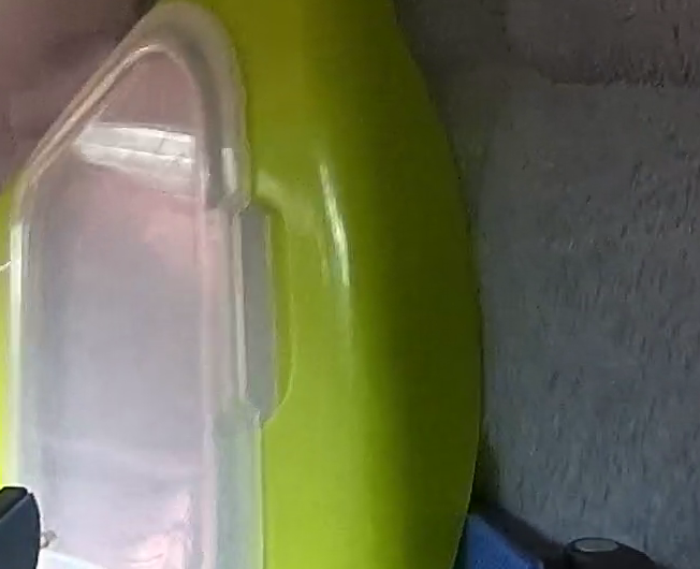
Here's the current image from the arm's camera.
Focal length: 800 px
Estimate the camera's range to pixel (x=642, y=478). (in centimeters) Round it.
15 centimeters
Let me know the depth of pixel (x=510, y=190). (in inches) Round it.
7 inches
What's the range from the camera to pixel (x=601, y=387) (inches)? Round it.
6 inches
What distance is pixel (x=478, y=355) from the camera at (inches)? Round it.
6 inches
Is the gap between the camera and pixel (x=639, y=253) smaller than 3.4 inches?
no
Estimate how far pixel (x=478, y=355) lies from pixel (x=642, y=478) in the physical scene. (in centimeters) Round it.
4 centimeters
